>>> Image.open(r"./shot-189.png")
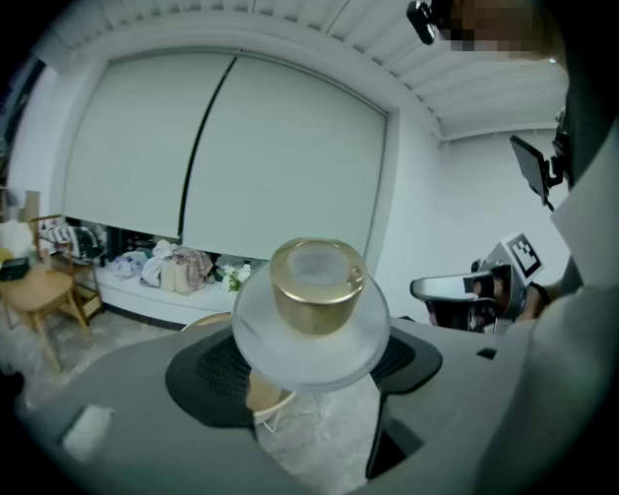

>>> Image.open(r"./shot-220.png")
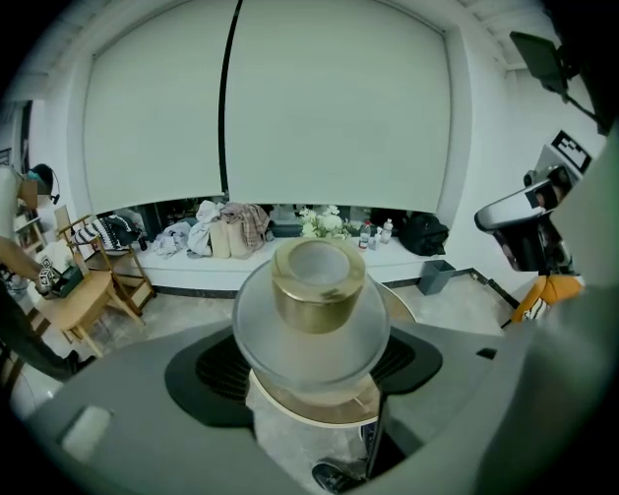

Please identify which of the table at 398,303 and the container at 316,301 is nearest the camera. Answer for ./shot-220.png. container
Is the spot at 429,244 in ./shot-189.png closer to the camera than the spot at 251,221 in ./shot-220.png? No
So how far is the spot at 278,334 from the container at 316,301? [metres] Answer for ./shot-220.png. 0.03
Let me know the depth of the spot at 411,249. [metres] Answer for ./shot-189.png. 1.43
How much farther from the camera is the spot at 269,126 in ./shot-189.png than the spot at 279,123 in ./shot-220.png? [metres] 0.32
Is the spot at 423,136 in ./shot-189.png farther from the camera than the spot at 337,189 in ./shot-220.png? Yes
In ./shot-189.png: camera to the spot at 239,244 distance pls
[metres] 1.17
